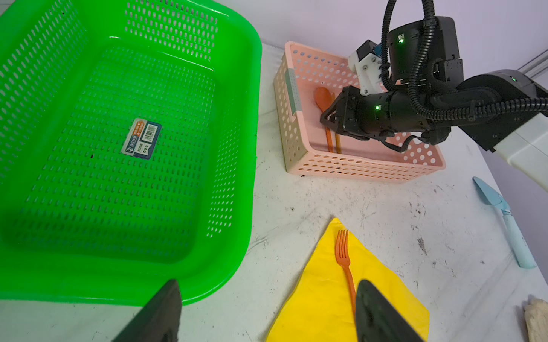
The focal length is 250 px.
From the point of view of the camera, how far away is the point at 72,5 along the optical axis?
30.4 centimetres

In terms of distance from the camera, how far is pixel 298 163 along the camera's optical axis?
1.241 ft

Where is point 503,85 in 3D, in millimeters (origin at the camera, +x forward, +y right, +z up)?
(233, 213, 75)

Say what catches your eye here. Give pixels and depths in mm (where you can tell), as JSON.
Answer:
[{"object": "orange spoon", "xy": [323, 100]}, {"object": "pink basket", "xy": [346, 166], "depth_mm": 409}, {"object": "yellow paper napkin", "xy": [319, 318], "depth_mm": 337}, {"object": "orange fork", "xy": [344, 260], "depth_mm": 384}, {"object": "green basket", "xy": [248, 45], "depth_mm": 369}]

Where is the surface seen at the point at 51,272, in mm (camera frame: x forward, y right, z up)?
(180, -154, -65)

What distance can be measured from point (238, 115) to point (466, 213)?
54.0 cm

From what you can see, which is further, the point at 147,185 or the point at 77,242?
the point at 147,185

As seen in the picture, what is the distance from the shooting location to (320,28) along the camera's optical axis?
541mm

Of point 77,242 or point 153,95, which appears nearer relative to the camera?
point 77,242

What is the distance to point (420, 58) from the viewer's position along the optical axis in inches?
10.94

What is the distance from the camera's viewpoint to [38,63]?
0.881 ft

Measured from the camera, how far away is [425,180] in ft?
1.814

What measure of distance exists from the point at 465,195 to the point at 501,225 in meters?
0.104

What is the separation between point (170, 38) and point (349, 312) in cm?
45.9

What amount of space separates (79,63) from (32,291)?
289 mm

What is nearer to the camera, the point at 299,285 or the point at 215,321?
the point at 215,321

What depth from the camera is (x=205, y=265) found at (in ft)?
0.796

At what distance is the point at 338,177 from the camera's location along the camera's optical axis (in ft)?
1.477
